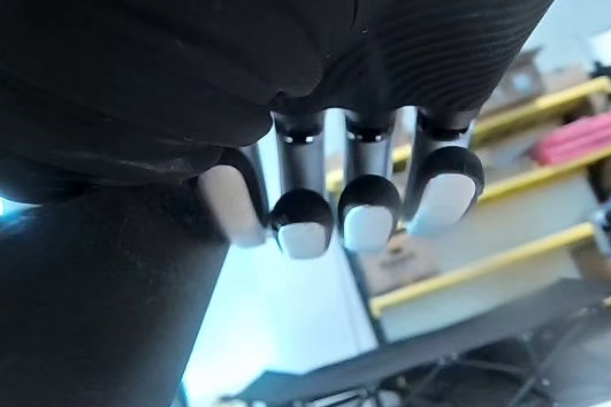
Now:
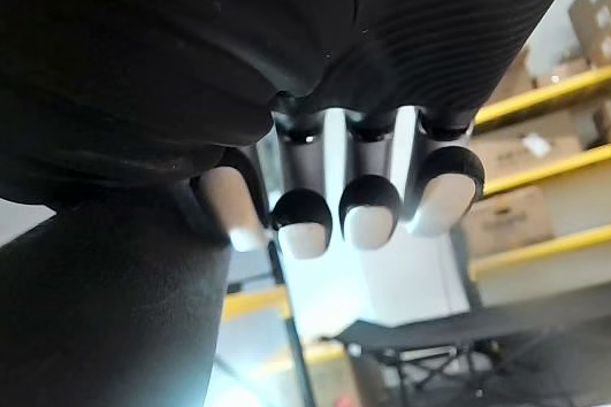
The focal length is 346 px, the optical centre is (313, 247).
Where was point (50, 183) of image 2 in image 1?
on the gripper
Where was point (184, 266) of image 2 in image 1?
on the gripper
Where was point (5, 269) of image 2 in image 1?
on the gripper
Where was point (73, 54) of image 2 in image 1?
on the gripper
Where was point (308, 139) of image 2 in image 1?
on the gripper
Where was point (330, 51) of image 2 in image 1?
on the gripper
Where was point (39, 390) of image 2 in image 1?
on the gripper
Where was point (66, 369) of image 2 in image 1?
on the gripper
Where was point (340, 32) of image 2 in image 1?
on the gripper
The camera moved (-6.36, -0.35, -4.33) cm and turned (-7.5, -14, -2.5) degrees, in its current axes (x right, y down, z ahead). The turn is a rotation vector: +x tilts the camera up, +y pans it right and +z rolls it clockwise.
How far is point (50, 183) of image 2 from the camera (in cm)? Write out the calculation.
Same point in image 1: it moves with the camera, so can't triangulate
Estimated depth ≈ 6.8 cm
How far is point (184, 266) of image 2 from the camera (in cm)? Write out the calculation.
Same point in image 1: it moves with the camera, so can't triangulate
Estimated depth ≈ 8.7 cm
